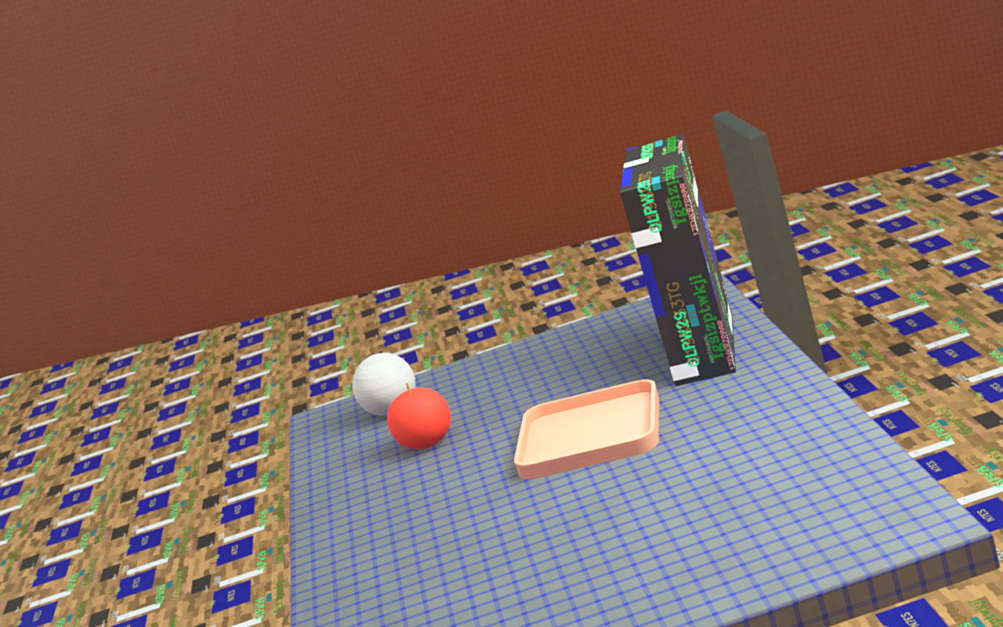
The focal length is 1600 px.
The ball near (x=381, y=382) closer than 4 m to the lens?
yes
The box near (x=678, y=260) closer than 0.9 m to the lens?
no
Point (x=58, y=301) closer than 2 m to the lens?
no
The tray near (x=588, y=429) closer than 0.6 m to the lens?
no
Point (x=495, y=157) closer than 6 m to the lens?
yes
